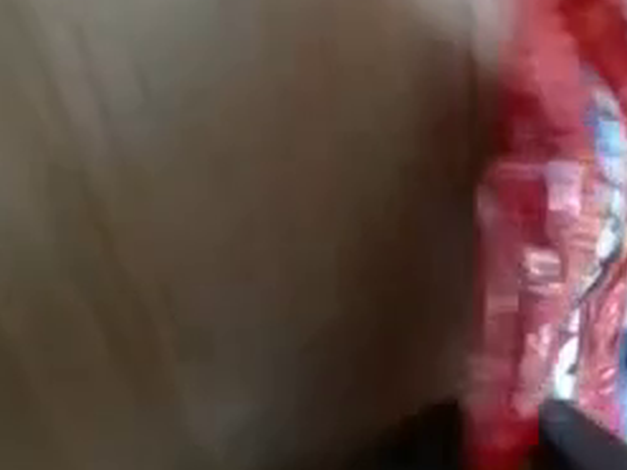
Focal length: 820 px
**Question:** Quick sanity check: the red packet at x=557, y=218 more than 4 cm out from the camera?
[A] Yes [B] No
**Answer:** [A] Yes

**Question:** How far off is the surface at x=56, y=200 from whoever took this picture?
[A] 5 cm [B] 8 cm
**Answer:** [B] 8 cm

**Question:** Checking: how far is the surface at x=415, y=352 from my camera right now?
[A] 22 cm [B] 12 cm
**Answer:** [B] 12 cm

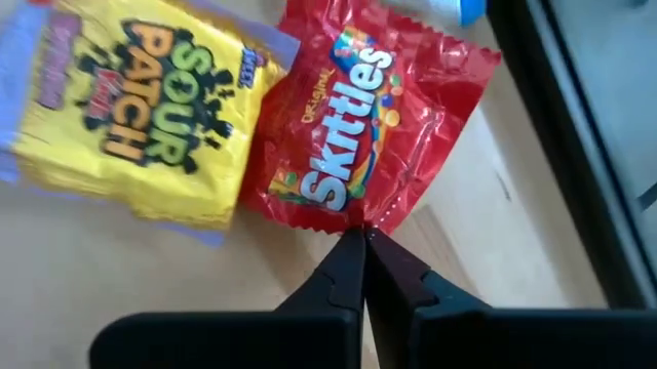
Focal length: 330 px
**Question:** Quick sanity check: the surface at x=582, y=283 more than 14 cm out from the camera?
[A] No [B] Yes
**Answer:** [B] Yes

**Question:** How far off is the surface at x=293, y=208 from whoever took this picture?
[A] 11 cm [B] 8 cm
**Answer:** [A] 11 cm

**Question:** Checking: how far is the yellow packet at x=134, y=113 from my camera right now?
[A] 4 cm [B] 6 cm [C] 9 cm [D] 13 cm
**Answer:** [C] 9 cm

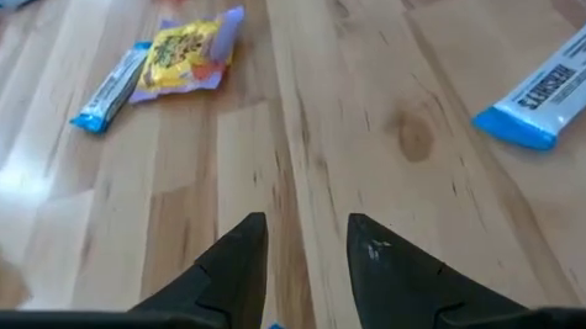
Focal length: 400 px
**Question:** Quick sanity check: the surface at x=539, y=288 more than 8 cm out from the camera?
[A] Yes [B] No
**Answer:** [A] Yes

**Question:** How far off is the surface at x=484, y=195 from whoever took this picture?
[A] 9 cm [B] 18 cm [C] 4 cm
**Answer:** [B] 18 cm

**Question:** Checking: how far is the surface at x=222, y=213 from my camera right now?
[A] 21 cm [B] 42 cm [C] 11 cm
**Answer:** [A] 21 cm

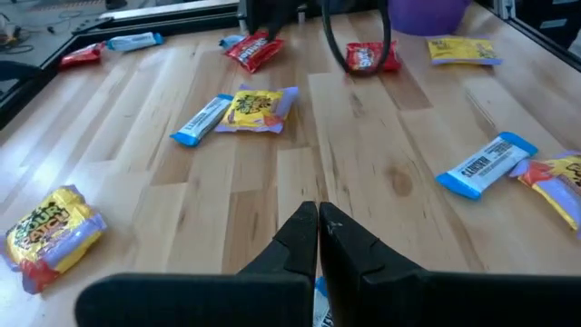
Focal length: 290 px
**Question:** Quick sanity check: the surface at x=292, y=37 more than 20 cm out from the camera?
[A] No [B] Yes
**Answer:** [B] Yes

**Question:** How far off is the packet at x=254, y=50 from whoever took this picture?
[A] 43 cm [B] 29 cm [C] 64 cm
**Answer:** [A] 43 cm

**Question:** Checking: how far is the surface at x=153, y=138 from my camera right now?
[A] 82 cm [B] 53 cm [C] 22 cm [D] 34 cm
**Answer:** [D] 34 cm

